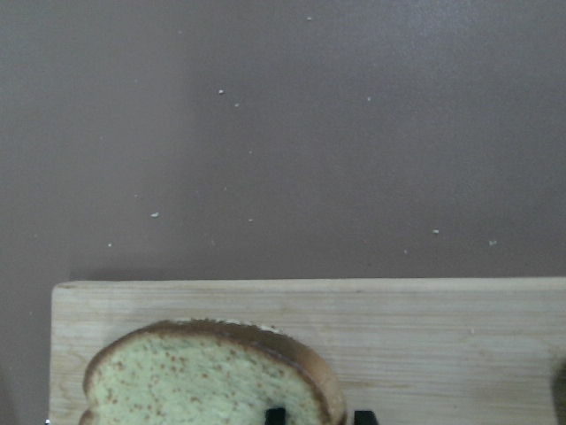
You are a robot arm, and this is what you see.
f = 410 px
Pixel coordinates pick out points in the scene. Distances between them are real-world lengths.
The vector from the point at (320, 26) to the point at (185, 347) has a length of 6.2 inches.
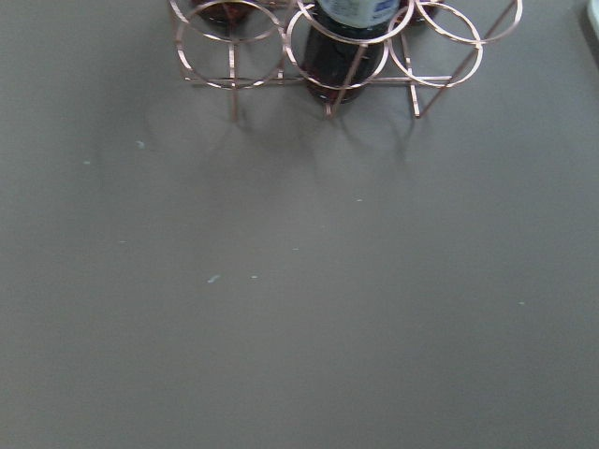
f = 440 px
The vector from the point at (397, 206) to the point at (552, 395) has a length of 8.3 inches.
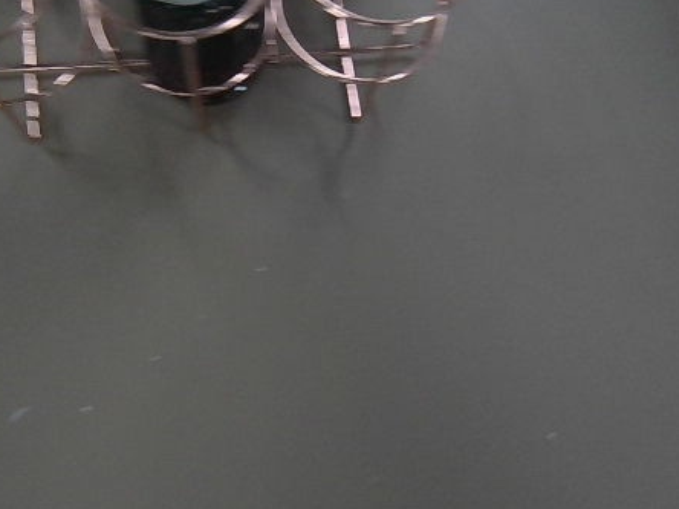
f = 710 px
The vector from the point at (211, 84) to the point at (445, 300) has a length of 6.7 inches.
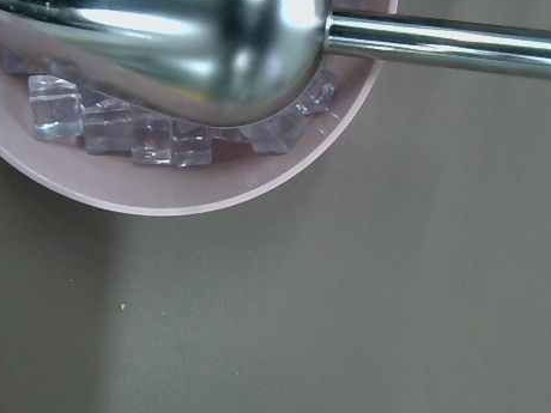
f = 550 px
The vector from the point at (254, 412) to the point at (183, 230) has a length of 5.1 inches.
